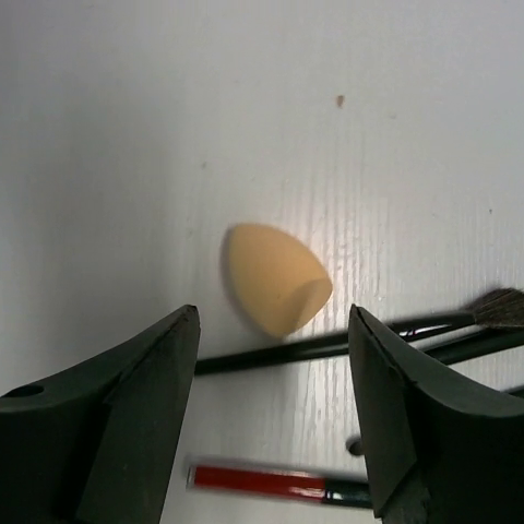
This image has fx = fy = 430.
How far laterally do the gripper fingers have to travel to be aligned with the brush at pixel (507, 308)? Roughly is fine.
0.12 m right
